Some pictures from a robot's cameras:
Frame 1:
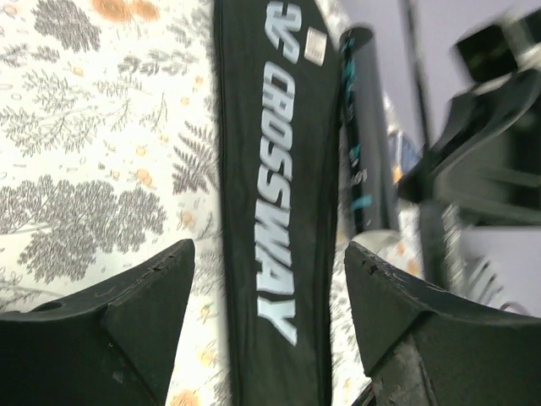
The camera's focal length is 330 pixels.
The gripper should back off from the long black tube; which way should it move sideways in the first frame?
Left.
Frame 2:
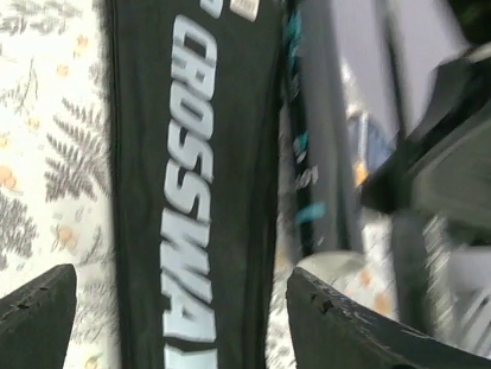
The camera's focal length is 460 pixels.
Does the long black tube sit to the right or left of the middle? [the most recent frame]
Right.
